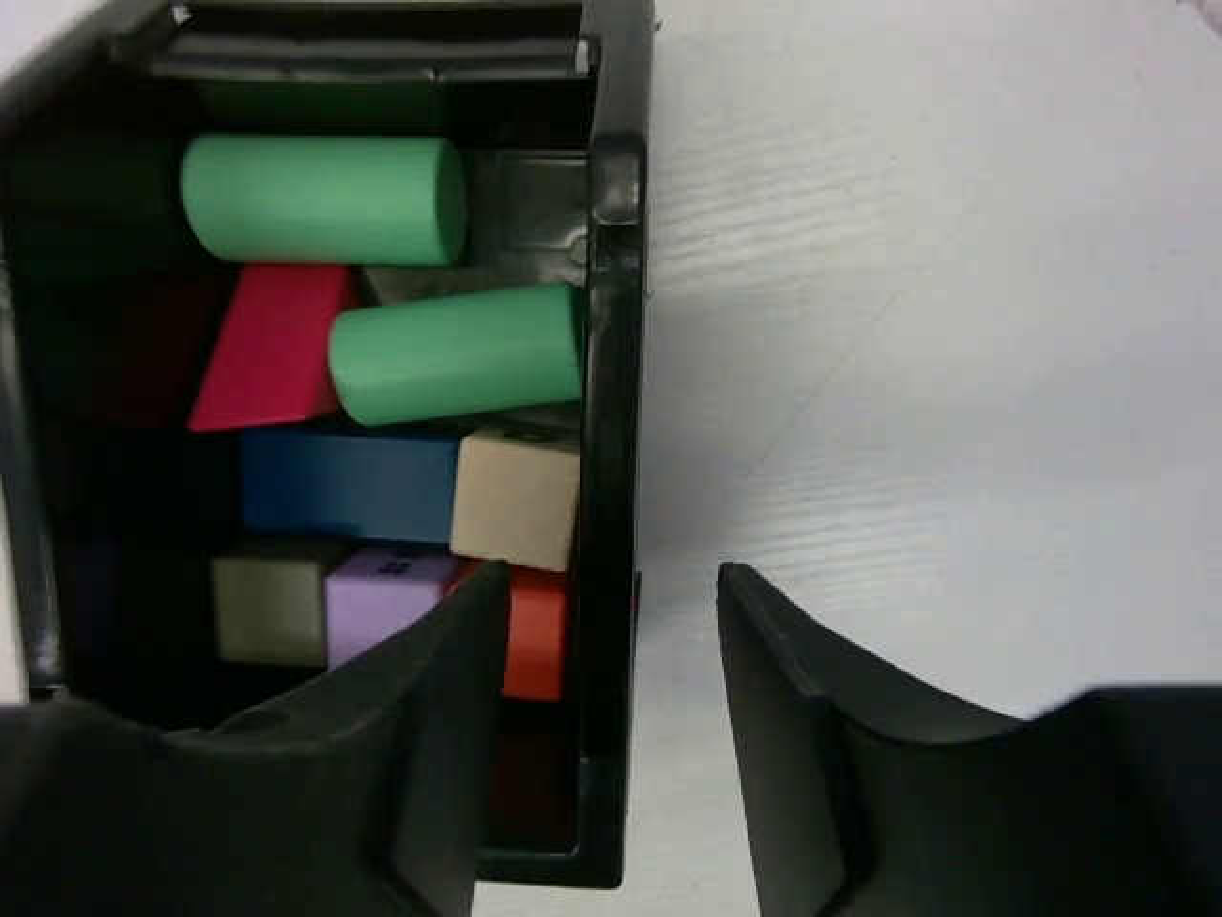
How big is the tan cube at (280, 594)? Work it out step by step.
Real size ≈ 3.3 cm
Edge pixels: (280, 539), (280, 663)
Size in pixels = 663 - 539 = 124 px
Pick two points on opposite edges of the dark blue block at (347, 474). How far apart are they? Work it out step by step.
Real size ≈ 2.8 cm
Edge pixels: (343, 535), (350, 432)
Size in pixels = sqrt((350 - 343)^2 + (535 - 432)^2) = 103 px
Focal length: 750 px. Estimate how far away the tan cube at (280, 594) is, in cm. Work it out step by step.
Depth = focal length * real size / size in pixels = 750 * 3.3 / 124 = 20.0 cm
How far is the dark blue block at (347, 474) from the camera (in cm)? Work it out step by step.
Depth = focal length * real size / size in pixels = 750 * 2.8 / 103 = 20.4 cm
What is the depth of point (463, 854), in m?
0.104
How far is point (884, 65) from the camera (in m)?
0.182
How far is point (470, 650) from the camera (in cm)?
11.1
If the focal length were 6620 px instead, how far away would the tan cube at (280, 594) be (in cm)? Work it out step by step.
Depth = focal length * real size / size in pixels = 6620 * 3.3 / 124 = 176.2 cm
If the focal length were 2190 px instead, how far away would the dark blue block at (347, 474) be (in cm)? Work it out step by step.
Depth = focal length * real size / size in pixels = 2190 * 2.8 / 103 = 59.5 cm
